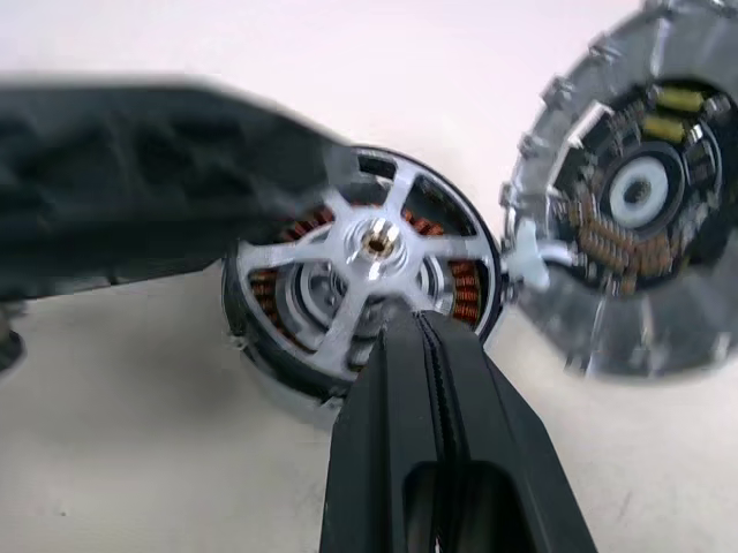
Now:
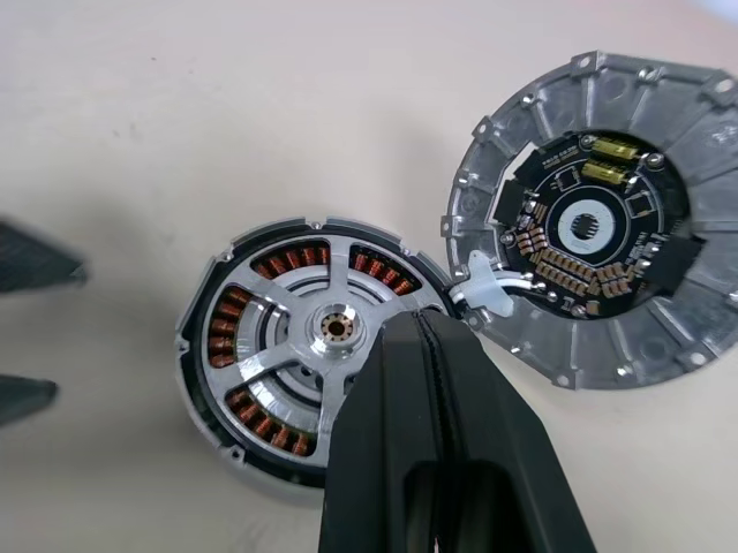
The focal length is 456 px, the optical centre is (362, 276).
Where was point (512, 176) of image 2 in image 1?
[576, 141]
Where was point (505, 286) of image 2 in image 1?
[546, 259]
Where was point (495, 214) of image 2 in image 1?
[555, 183]
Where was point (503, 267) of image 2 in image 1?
[552, 237]
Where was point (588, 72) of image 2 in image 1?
[661, 11]
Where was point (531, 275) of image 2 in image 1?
[575, 247]
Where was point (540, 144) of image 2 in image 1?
[605, 102]
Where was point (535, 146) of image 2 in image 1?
[601, 106]
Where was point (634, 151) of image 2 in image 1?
[702, 101]
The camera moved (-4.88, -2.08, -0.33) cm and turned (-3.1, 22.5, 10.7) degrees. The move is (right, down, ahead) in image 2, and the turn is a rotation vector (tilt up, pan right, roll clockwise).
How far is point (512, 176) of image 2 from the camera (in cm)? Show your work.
Match in image 1: (576, 141)
Lens distortion: small
Corrected for the turn = (576, 141) rotated by (3.1, -22.5, -10.7) degrees = (358, 107)
Shift in x = 358 − 512 = -154 px
Pixels from centre = 358 − 362 = -4 px
Depth = (focal length × move right − pixels from centre × move ahead) / shift = (456 × (-4.88) − (-4) × (-0.33)) / (-154) = (-2225.28 − 1.32) / (-154) = -2226.6 / (-154) = 14.5 cm
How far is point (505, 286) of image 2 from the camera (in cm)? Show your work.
Match in image 1: (546, 259)
Lens distortion: small
Corrected for the turn = (546, 259) rotated by (3.1, -22.5, -10.7) degrees = (351, 221)
Shift in x = 351 − 505 = -154 px
Pixels from centre = 351 − 362 = -11 px
Depth = (focal length × move right − pixels from centre × move ahead) / shift = (456 × (-4.88) − (-11) × (-0.33)) / (-154) = (-2225.28 − 3.63) / (-154) = -2228.91 / (-154) = 14.5 cm
